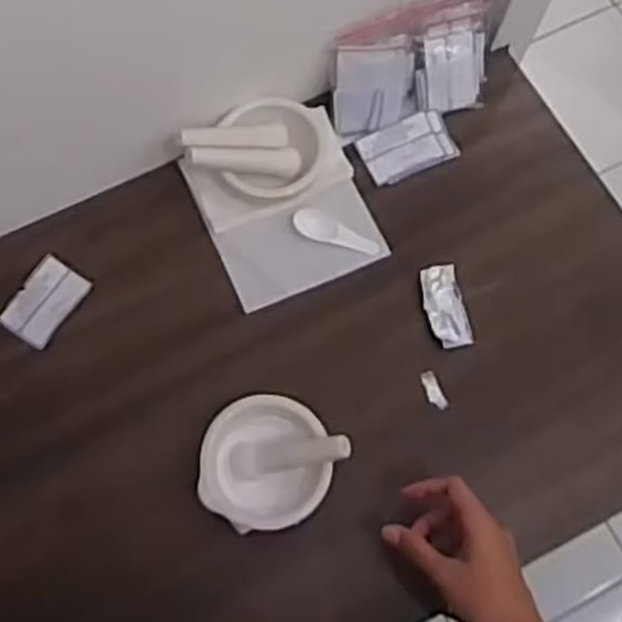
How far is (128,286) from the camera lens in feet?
2.590

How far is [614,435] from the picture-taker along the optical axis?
29.47 inches

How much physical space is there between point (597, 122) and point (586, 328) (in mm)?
1167

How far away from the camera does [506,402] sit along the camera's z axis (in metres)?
0.762

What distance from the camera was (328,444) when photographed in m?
0.683

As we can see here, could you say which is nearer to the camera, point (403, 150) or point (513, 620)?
point (513, 620)

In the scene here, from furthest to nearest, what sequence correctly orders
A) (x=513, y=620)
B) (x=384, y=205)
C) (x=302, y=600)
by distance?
(x=384, y=205) > (x=302, y=600) > (x=513, y=620)

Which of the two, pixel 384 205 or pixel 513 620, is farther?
pixel 384 205

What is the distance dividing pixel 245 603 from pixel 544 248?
402 mm

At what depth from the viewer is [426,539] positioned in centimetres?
68.5

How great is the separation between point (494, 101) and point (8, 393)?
529mm

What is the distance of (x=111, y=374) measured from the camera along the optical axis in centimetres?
77.7

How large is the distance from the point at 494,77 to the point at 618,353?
0.293m

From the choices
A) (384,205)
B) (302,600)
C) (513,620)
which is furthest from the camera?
(384,205)

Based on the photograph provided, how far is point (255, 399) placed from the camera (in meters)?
0.706

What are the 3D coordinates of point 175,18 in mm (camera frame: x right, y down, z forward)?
(-115, -250, 740)

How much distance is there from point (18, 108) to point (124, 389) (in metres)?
0.257

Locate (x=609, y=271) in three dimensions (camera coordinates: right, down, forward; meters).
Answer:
(0.262, -0.035, 0.794)

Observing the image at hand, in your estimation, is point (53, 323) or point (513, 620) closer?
point (513, 620)

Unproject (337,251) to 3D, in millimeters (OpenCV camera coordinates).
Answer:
(24, -54, 803)

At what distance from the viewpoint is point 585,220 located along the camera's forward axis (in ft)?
2.675

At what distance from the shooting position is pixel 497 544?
64.5 cm

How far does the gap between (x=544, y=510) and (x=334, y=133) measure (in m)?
0.377
